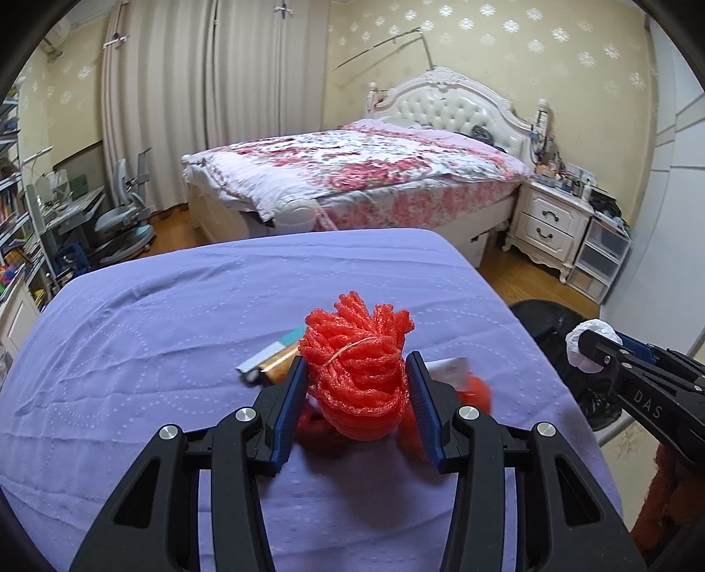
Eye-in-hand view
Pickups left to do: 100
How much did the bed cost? Can't tell from the photo.
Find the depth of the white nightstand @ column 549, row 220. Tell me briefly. Approximately 1.36 metres.
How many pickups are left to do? There are 100 pickups left to do.
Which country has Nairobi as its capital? Kenya.
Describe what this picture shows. Black gripper jaws are around a bright red, rope-like bundle above a purple cloth-covered surface, with a floral-covered bed, curtains and a nightstand in the room behind.
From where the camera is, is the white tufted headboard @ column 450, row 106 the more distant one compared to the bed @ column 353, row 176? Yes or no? yes
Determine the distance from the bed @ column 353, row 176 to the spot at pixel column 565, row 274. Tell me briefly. About 1.59 metres, straight-line.
